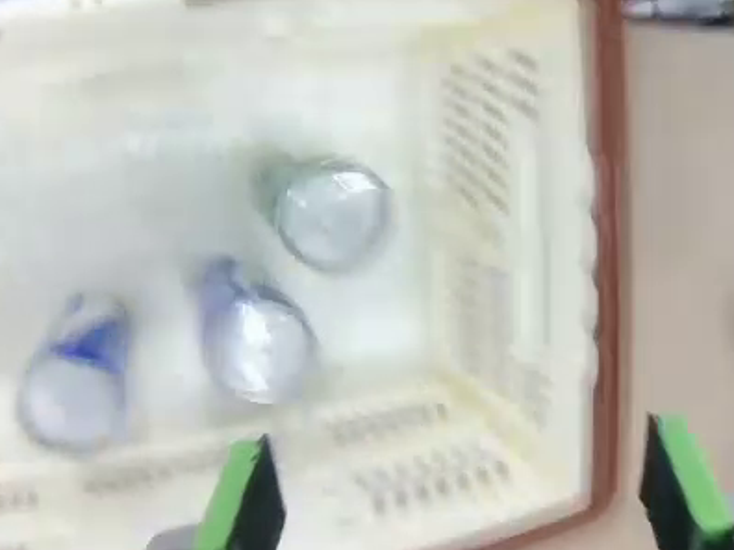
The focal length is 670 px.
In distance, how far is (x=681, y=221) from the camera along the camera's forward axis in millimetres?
513

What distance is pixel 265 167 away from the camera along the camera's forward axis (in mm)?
409

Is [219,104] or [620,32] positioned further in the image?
[219,104]

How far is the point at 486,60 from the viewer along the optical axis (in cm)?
32.5

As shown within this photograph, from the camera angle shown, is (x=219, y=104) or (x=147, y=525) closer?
(x=147, y=525)

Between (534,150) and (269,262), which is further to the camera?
(269,262)

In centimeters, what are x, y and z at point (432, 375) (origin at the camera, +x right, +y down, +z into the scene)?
(4.5, 7.0, 46.2)

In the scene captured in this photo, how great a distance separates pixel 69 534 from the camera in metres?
0.314

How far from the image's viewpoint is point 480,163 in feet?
1.160

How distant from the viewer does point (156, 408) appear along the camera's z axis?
0.419 m

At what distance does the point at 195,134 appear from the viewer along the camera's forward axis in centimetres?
39.2

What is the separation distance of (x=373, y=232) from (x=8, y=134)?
23.7 centimetres

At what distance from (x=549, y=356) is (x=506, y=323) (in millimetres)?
47

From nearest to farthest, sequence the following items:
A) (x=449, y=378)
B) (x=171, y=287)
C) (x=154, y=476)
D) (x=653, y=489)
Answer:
(x=653, y=489) → (x=154, y=476) → (x=171, y=287) → (x=449, y=378)

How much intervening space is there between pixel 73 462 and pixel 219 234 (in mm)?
179

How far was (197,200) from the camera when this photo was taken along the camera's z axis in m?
0.402

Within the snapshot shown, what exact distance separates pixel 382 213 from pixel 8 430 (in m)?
0.291

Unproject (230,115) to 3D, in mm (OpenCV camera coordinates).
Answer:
(-84, -96, 396)

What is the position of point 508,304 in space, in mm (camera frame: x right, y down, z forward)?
(74, 16, 346)

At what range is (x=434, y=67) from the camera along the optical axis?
39.3cm

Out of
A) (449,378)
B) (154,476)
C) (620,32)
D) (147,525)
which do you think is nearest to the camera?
(620,32)

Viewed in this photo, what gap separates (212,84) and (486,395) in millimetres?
250

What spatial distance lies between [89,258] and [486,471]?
0.262 m
